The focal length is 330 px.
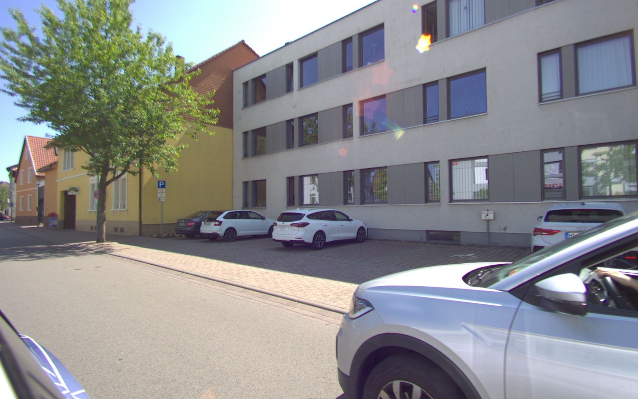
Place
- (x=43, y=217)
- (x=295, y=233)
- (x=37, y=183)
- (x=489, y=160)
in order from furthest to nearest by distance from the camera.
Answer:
(x=37, y=183)
(x=43, y=217)
(x=489, y=160)
(x=295, y=233)

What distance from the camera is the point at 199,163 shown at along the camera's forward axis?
69.3 ft

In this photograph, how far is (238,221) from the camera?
51.0 feet

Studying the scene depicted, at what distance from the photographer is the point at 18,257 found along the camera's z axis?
11.1 meters

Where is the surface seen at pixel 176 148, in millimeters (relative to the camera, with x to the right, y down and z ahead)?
(-6864, -2401, 16531)

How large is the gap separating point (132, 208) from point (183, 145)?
4659 millimetres

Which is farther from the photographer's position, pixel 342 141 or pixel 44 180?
pixel 44 180

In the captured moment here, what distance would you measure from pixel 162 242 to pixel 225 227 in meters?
3.45

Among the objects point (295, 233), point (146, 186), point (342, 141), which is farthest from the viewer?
point (146, 186)

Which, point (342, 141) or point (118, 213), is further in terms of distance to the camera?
point (118, 213)

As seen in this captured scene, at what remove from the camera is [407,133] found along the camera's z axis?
47.2 feet

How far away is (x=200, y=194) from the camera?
21116 mm

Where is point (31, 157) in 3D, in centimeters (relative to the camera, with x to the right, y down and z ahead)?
(-3190, -449, 3745)

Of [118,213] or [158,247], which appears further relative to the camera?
[118,213]

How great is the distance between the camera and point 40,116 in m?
12.2

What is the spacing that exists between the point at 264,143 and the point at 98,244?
43.1 ft

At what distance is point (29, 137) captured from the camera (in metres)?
39.3

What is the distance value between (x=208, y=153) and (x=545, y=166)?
18084 mm

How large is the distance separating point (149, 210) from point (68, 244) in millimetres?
4009

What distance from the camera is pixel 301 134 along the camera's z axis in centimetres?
1905

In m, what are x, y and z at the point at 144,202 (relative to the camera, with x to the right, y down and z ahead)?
(-9.52, 0.25, 18.59)

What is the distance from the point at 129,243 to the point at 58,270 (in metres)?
7.84

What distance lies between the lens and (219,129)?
22298mm
